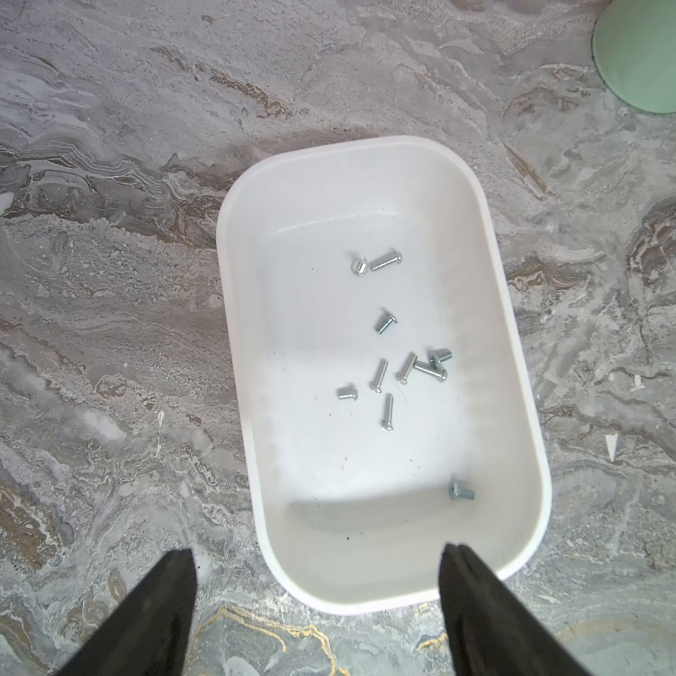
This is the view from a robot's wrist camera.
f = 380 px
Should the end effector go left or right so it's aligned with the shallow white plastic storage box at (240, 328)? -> Left.
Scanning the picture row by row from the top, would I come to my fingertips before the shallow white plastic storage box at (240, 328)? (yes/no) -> No.
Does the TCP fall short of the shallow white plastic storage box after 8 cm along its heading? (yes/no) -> Yes.
